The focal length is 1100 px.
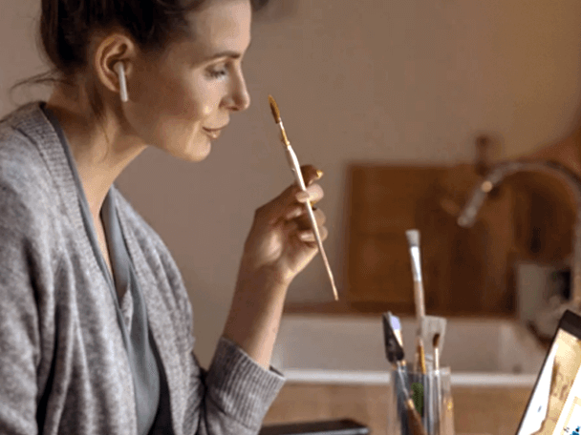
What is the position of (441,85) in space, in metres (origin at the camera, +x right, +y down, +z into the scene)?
(0.34, -0.30, 2.46)

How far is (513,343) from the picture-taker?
227cm

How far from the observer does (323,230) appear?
1.35 meters

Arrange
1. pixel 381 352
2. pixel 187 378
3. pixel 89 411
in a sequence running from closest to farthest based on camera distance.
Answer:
pixel 89 411, pixel 187 378, pixel 381 352

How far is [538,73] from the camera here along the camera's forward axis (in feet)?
8.04

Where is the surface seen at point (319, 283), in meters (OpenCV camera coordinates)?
(0.07, 0.15, 2.49)

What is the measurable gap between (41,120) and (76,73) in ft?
0.24

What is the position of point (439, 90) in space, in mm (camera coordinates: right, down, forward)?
(333, -286, 2465)

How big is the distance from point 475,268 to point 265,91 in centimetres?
61

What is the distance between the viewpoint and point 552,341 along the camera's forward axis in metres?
1.18

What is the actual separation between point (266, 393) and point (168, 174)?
1226 millimetres

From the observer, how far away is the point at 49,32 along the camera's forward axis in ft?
3.77

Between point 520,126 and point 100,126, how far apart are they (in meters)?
1.50

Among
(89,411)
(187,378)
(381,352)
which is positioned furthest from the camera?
(381,352)

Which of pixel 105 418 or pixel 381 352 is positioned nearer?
pixel 105 418

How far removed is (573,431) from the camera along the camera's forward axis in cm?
107

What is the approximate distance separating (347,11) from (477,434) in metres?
1.21

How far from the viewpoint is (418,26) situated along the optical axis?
8.05ft

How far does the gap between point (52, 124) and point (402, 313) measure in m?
1.41

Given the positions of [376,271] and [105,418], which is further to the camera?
[376,271]

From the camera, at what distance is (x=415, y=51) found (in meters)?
2.46

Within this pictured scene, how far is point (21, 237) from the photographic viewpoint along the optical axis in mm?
960

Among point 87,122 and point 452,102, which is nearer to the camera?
point 87,122
